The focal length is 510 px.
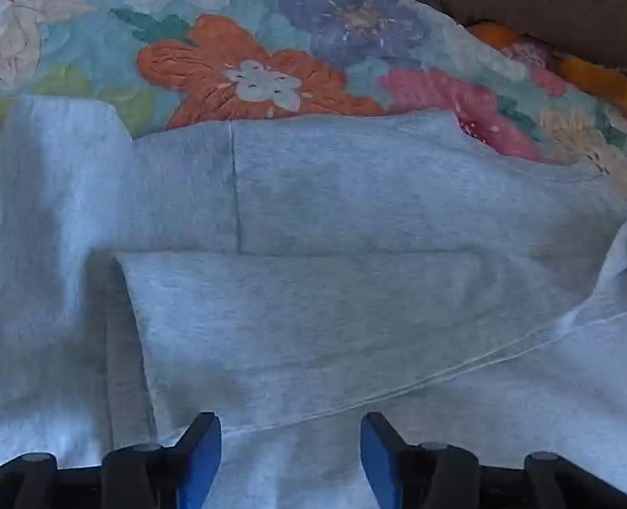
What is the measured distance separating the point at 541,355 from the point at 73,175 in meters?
0.264

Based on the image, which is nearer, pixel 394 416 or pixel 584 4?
pixel 394 416

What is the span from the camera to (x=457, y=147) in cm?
35.1

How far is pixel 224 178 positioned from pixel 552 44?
49.0 cm

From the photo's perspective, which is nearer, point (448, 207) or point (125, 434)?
point (125, 434)

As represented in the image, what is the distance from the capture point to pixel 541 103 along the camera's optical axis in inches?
18.94

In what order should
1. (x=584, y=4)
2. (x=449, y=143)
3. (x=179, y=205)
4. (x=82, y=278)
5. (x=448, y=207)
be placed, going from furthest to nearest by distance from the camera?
(x=584, y=4)
(x=449, y=143)
(x=448, y=207)
(x=179, y=205)
(x=82, y=278)

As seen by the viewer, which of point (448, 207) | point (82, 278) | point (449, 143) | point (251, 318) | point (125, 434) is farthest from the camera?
point (449, 143)

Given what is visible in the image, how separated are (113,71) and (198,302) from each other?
188mm

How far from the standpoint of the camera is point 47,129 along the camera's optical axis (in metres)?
0.212

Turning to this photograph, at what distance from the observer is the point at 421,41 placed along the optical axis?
1.451 ft

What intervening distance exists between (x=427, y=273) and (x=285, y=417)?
0.117 metres

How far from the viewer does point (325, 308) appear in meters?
0.237

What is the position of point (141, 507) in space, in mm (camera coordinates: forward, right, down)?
(72, -28, 41)

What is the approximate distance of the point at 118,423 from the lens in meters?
0.173

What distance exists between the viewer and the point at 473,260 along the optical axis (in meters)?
0.288

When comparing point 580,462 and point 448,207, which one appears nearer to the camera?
point 580,462

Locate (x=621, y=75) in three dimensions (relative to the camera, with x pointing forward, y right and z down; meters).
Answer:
(0.501, 0.368, -0.223)

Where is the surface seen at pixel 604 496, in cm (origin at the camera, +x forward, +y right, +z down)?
(7.3, 5.4, 4.2)

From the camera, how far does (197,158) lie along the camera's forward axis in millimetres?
268

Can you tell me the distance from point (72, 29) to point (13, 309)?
0.225 metres

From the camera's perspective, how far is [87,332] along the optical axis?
189 millimetres

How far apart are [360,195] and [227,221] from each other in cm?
7.7
